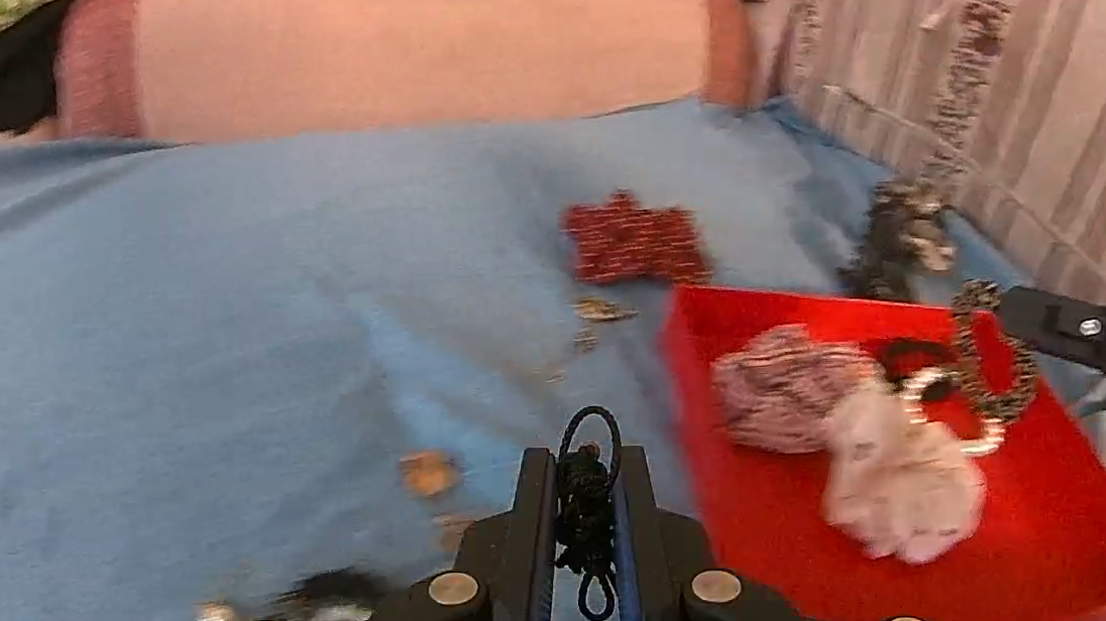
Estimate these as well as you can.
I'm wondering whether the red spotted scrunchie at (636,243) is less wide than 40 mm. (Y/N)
N
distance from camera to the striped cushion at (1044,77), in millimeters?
446 mm
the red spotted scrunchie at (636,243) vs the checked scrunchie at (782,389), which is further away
The red spotted scrunchie
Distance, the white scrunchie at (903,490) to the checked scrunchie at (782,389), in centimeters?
8.3 cm
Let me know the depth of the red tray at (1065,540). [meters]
0.240 m
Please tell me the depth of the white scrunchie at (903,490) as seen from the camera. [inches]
9.3 in
